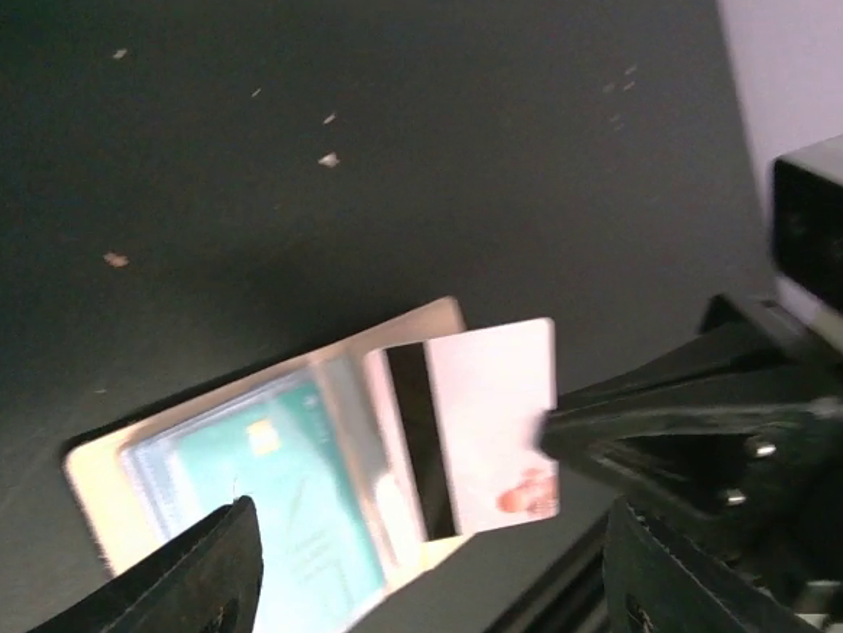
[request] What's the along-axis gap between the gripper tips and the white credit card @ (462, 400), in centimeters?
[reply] 7.3
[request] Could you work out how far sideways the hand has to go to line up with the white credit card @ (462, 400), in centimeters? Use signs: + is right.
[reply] +0.8
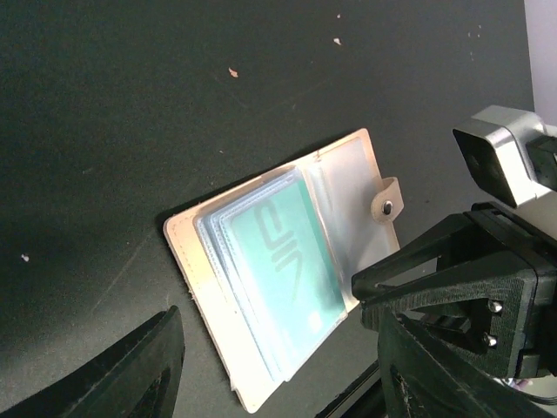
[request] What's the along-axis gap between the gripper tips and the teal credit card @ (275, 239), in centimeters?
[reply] 8.0
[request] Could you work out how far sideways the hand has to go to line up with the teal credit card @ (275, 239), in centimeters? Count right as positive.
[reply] -0.4
